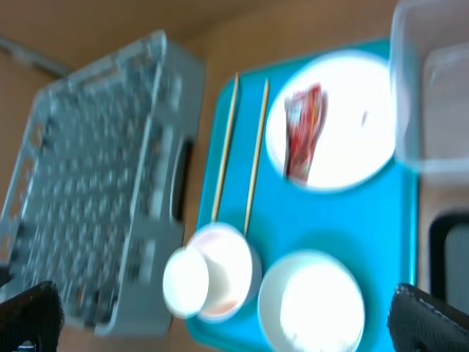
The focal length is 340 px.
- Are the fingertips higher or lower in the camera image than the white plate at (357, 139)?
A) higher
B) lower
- B
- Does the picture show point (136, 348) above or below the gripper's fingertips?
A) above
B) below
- B
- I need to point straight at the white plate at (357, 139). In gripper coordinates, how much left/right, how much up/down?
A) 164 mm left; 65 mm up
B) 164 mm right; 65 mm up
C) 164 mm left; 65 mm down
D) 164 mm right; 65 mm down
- D
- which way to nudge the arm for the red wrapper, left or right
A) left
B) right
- B
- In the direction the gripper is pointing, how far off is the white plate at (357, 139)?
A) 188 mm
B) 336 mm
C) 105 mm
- B
